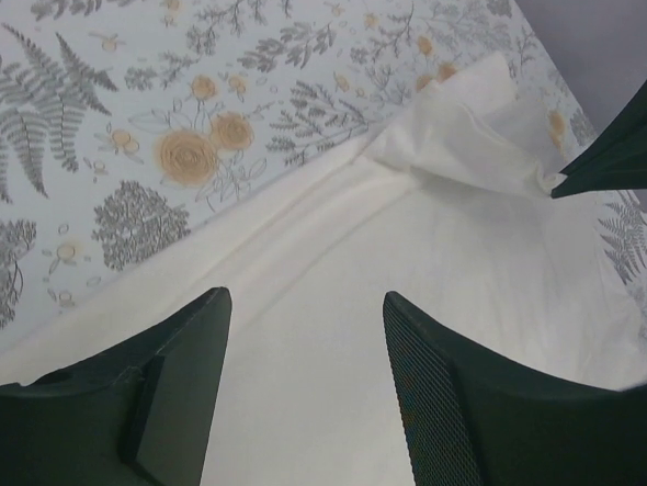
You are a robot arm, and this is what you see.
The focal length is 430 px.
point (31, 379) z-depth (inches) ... 8
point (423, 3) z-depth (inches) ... 18
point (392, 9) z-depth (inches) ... 17
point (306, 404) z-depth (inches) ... 11
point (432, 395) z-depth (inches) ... 4
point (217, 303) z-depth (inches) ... 5
